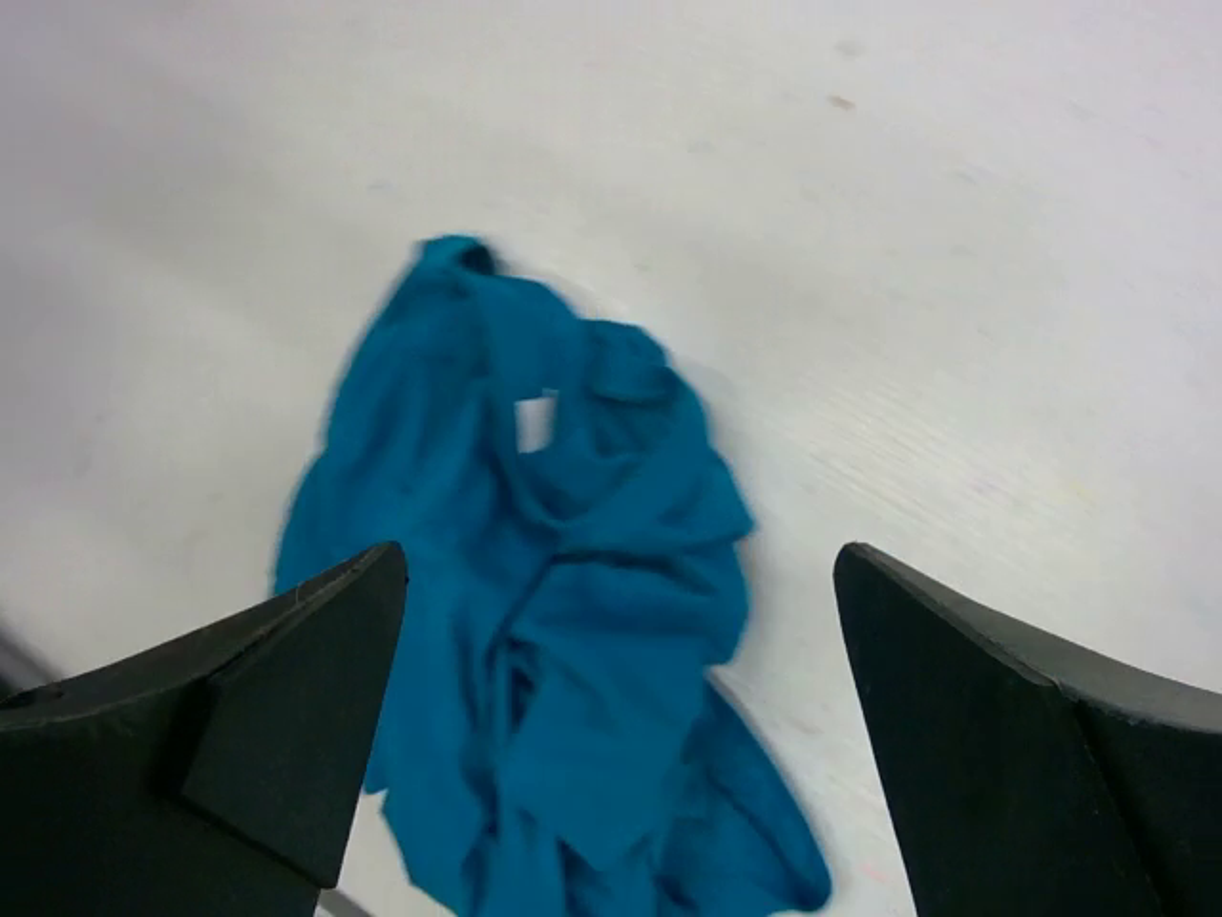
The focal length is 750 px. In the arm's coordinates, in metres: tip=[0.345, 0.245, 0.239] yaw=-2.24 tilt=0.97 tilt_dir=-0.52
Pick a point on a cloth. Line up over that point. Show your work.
Cloth: at (562, 765)
Spot straight below the gripper: (712, 543)
Error right in the picture ≈ -0.058 m
Error up in the picture ≈ -0.090 m
Picture right, in the arm's axes = (cos(yaw), sin(yaw)) = (cos(-2.24), sin(-2.24)) = (-0.620, -0.784)
Picture up, in the arm's axes = (-sin(yaw), cos(yaw)) = (0.784, -0.620)
Move = error right × picture right + error up × picture up = -0.058 × (-0.620, -0.784) + (-0.090) × (0.784, -0.620) = (-0.035, 0.101) m
New position = tip + move = (0.345, 0.245) + (-0.035, 0.101) = (0.310, 0.346) m
Distance to move = √((-0.035)² + 0.101²) = 0.107 m
Lined up to begin with (within 0.02 m)? 0.107 ≥ 0.02, so no
